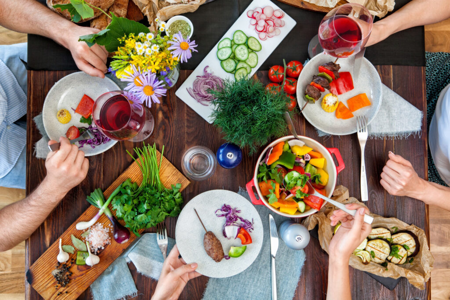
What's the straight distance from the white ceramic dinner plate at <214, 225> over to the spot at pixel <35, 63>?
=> 0.595 m
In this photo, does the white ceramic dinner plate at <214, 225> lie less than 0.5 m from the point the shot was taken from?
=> no
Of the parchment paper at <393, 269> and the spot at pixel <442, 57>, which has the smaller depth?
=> the parchment paper at <393, 269>
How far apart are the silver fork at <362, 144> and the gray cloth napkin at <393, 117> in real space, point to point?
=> 0.115 m
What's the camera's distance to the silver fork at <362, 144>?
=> 0.840 m
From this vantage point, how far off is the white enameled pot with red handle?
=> 0.782 m
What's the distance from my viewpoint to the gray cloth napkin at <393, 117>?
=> 0.865 m
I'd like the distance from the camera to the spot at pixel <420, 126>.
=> 0.861 m
